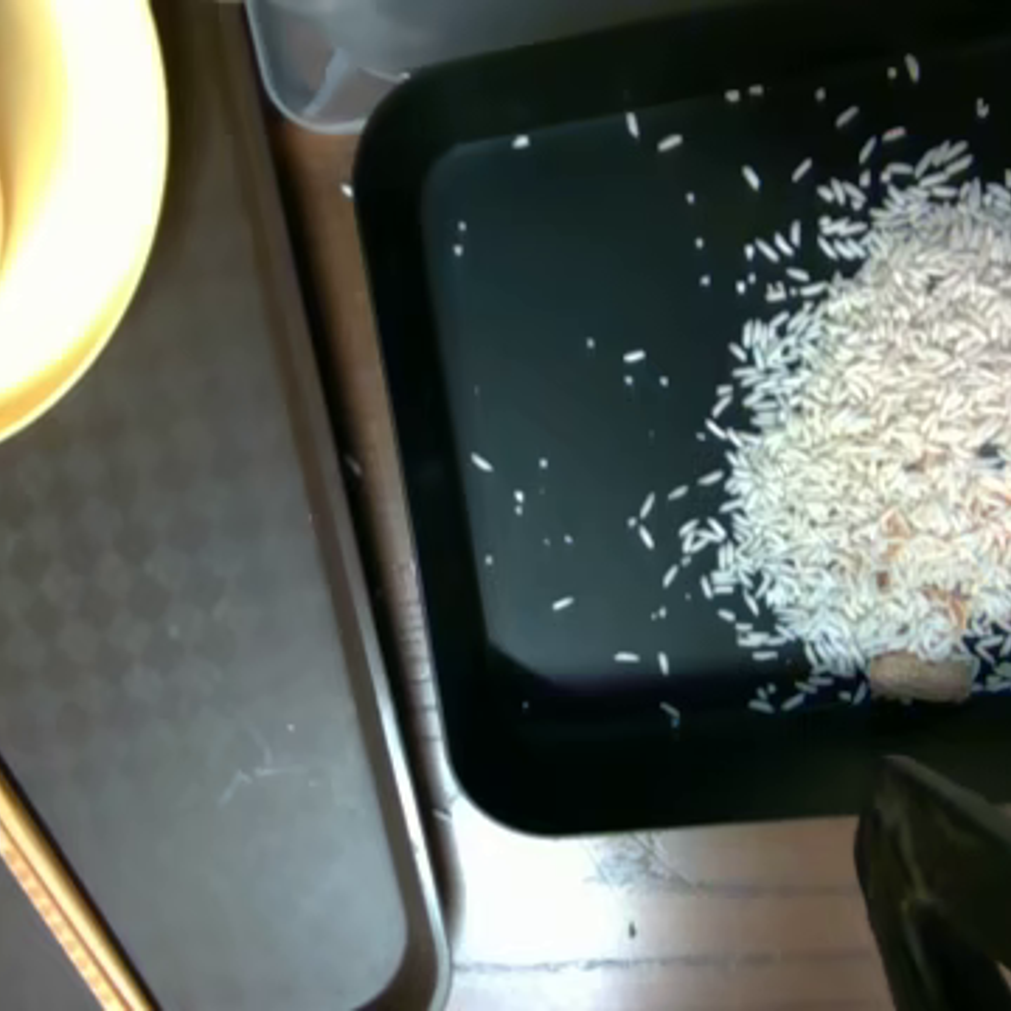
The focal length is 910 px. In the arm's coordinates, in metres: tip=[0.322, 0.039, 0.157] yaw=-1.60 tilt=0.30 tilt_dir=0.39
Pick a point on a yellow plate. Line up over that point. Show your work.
Yellow plate: at (57, 68)
Where the gripper would land: (490, 536)
Error right in the image ≈ -0.119 m
Error up in the image ≈ 0.128 m
Image right, in the arm's axes = (cos(yaw), sin(yaw)) = (cos(-1.60), sin(-1.60)) = (-0.029, -1.000)
Image up, in the arm's axes = (-sin(yaw), cos(yaw)) = (1.000, -0.029)
Move = error right × image right + error up × image up = -0.119 × (-0.029, -1.000) + 0.128 × (1.000, -0.029) = (0.131, 0.115) m
Target = tip + move = (0.322, 0.039) + (0.131, 0.115) = (0.453, 0.154) m
Length of the move = √(0.131² + 0.115²) = 0.174 m
Lined up before moving (within 0.02 m)? 0.174 ≥ 0.02, so no
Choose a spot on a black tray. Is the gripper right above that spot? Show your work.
Black tray: at (579, 265)
Where the gripper would land: (490, 536)
Error right in the image ≈ 0.023 m
Error up in the image ≈ 0.076 m
Image right, in the arm's axes = (cos(yaw), sin(yaw)) = (cos(-1.60), sin(-1.60)) = (-0.029, -1.000)
Image up, in the arm's axes = (-sin(yaw), cos(yaw)) = (1.000, -0.029)
Move = error right × image right + error up × image up = 0.023 × (-0.029, -1.000) + 0.076 × (1.000, -0.029) = (0.075, -0.025) m
Target = tip + move = (0.322, 0.039) + (0.075, -0.025) = (0.397, 0.014) m
Length of the move = √(0.075² + (-0.025)²) = 0.079 m
Lined up (within 0.02 m)? 0.079 ≥ 0.02, so no
